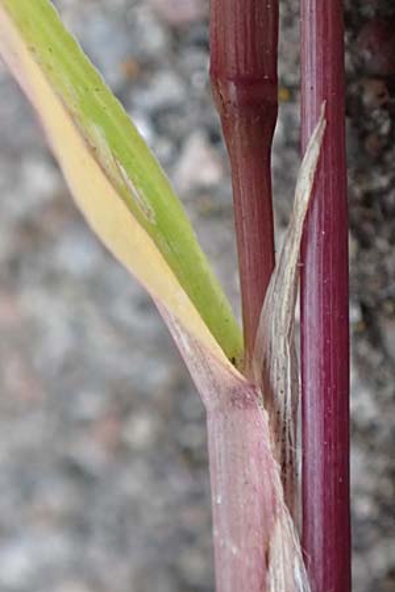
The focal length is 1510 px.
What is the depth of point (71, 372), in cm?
6.2
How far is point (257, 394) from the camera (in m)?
0.044
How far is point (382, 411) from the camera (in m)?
0.059
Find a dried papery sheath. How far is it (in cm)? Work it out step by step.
Position in the image: (282, 332)
Opposite edges: (294, 517), (321, 111)
Apparent size = √((321 − 294)² + (517 − 111)²) = 407 px
True size ≈ 1.2 cm
Distance from the camera = focal length × true size / apparent size = 1510 × 1.2 / 407 = 4.5 cm
